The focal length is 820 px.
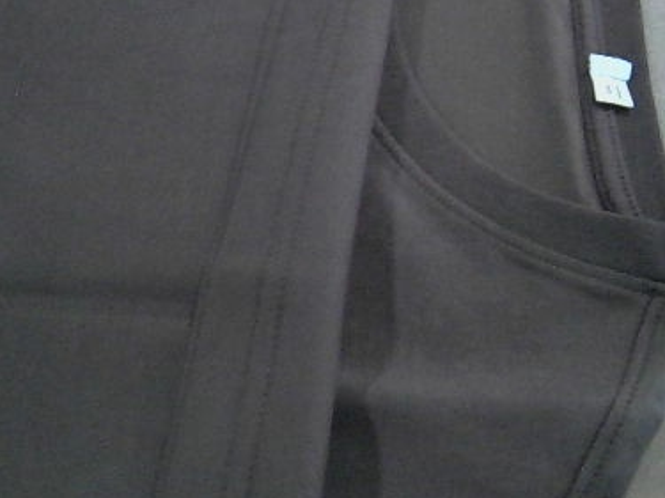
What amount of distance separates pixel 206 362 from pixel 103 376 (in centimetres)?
2.6

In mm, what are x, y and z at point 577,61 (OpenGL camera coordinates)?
(78, 60, -262)

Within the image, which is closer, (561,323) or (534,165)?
(561,323)

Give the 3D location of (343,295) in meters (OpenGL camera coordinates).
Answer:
(0.003, -0.012, -0.220)

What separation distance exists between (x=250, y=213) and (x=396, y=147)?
0.048m

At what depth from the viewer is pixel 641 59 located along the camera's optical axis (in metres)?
0.264

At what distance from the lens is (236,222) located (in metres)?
0.228

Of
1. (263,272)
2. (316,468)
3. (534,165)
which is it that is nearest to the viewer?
(316,468)

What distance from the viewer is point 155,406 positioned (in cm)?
20.4

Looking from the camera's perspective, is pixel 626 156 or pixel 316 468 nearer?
pixel 316 468

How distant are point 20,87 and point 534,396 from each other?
171mm

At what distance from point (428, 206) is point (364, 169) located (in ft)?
0.070

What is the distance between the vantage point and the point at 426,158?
0.241 meters

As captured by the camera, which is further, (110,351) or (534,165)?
(534,165)

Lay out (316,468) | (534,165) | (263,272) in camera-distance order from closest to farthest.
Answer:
(316,468) < (263,272) < (534,165)

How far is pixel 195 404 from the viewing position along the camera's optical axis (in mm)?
205

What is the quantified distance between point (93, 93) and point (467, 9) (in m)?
0.123

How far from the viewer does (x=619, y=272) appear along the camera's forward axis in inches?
9.02

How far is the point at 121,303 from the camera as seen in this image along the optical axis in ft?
0.705

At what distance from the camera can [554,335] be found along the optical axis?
220mm

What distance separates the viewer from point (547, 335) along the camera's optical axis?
0.220 m

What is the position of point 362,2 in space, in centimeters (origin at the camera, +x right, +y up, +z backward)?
(1.0, 8.0, -26.3)

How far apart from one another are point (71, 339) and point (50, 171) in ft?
0.168
